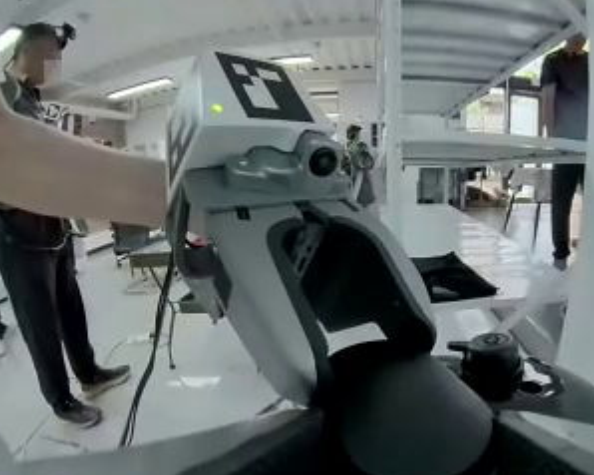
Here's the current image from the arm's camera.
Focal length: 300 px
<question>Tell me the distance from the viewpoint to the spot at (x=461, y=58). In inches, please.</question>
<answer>42.3 in</answer>
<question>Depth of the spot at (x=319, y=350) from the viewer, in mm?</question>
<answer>111 mm</answer>
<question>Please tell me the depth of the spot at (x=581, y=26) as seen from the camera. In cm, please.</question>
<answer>42.9 cm</answer>
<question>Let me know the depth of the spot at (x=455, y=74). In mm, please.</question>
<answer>1280 mm</answer>
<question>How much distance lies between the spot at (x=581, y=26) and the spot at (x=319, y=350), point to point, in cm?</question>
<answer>89.0 cm</answer>
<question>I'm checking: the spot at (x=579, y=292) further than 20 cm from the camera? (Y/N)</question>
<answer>Y</answer>
